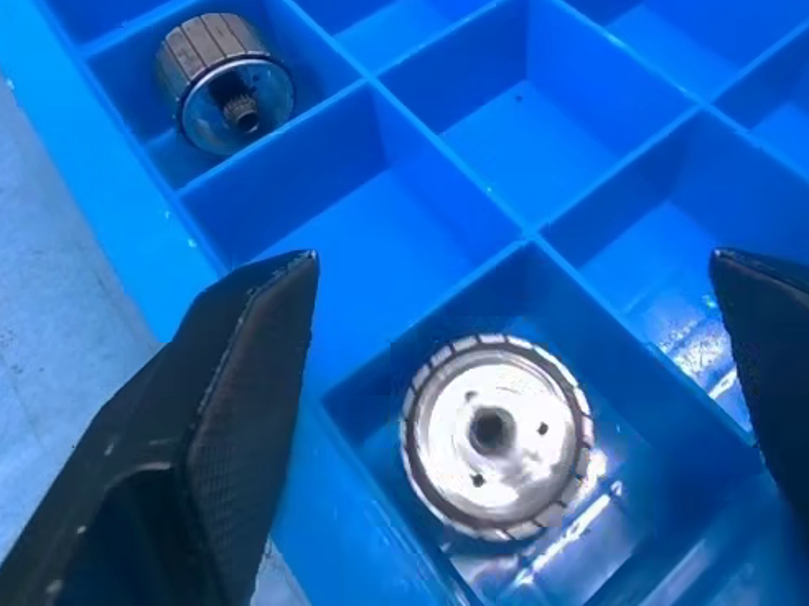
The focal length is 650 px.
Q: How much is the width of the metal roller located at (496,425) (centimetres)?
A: 3 centimetres
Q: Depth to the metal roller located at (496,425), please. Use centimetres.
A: 12 centimetres
